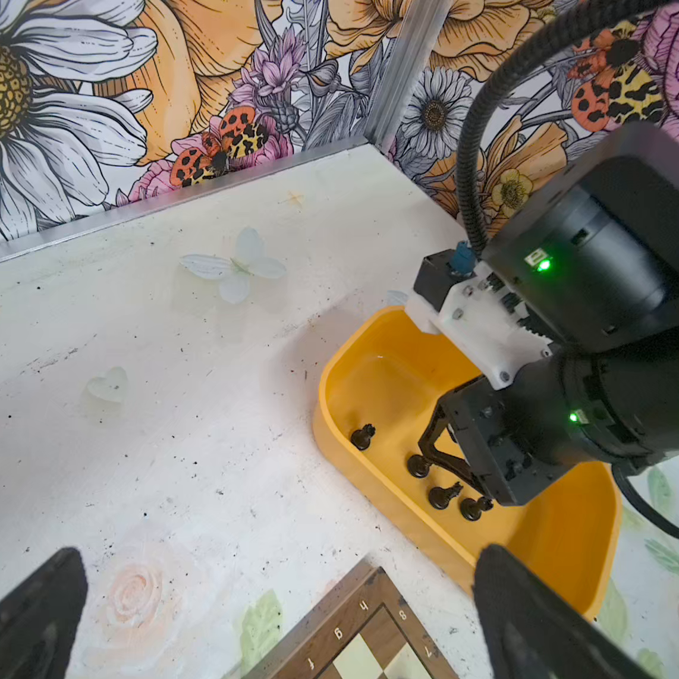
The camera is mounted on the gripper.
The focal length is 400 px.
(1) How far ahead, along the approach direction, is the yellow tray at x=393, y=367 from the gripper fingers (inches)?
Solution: Approx. 12.0 inches
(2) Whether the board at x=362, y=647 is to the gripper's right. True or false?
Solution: True
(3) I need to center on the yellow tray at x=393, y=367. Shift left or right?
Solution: Right
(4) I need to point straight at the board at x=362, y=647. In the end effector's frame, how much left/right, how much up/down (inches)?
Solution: Right: 2.3 inches, down: 8.4 inches
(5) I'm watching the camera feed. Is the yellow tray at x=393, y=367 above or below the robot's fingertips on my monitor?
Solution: Above
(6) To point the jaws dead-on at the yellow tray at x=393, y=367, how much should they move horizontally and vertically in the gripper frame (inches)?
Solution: Right: 4.8 inches, down: 4.9 inches
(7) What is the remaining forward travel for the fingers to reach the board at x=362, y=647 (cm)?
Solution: Approx. 9.8 centimetres
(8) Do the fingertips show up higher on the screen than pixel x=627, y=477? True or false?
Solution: False
